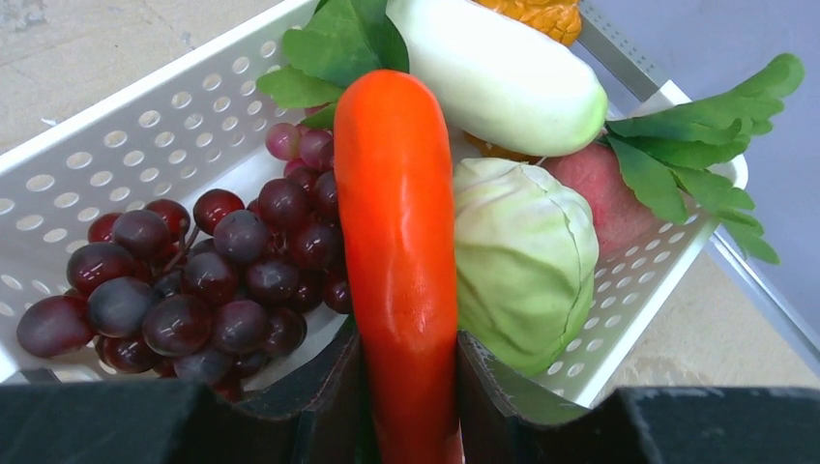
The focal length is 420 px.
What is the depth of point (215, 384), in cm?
15.8
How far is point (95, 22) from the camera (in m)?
0.252
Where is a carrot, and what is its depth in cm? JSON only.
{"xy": [391, 145], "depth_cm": 13.3}
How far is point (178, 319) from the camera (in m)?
0.137
